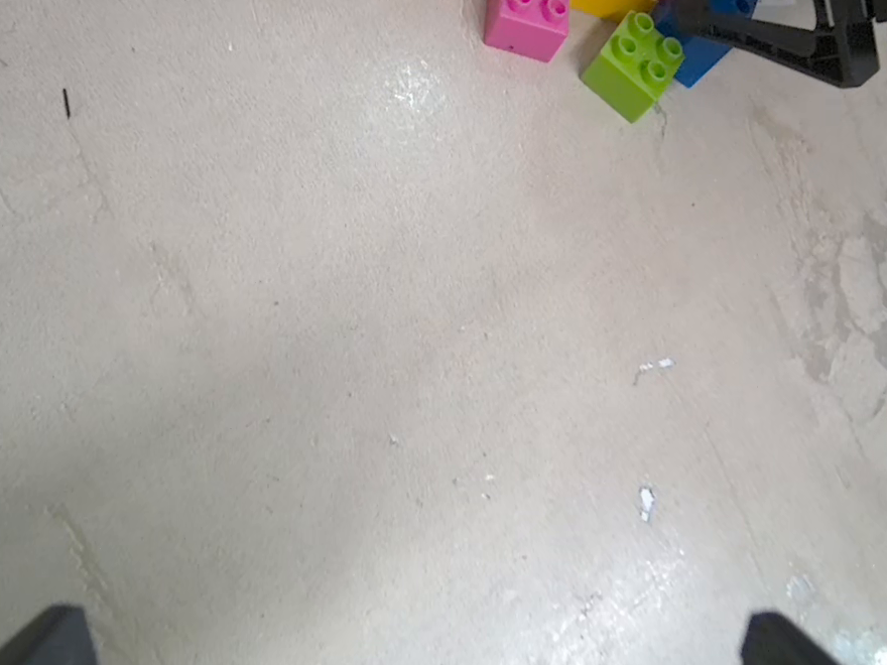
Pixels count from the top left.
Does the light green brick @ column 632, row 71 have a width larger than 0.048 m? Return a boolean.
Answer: False
